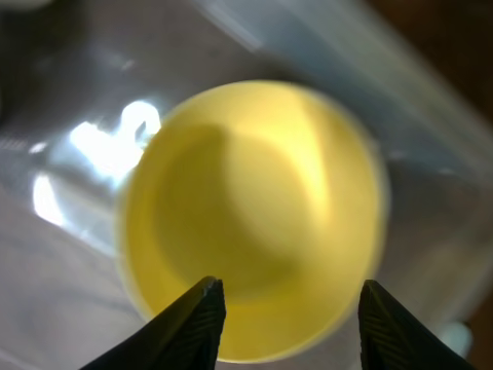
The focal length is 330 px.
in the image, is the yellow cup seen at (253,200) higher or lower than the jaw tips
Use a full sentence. The yellow cup seen at (253,200) is higher in the image.
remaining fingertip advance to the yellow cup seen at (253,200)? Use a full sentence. The approach depth from the fingertips to the yellow cup seen at (253,200) is about 87 millimeters.
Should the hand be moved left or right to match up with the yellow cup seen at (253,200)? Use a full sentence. To grasp the yellow cup seen at (253,200), the jaws have to slide left.
